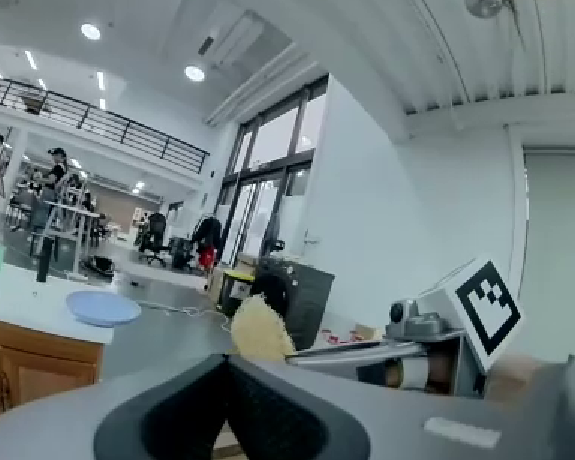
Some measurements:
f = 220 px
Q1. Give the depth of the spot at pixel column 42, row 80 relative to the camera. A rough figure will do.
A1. 110 inches or so.

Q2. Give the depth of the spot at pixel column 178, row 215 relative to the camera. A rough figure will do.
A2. 209 inches or so.

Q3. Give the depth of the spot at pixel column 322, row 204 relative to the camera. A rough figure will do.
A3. 111 inches or so.

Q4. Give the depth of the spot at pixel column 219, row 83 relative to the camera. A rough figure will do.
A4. 194 inches or so.

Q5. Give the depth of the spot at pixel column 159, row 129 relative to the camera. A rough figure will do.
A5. 197 inches or so.

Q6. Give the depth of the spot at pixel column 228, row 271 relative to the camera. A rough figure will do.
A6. 108 inches or so.

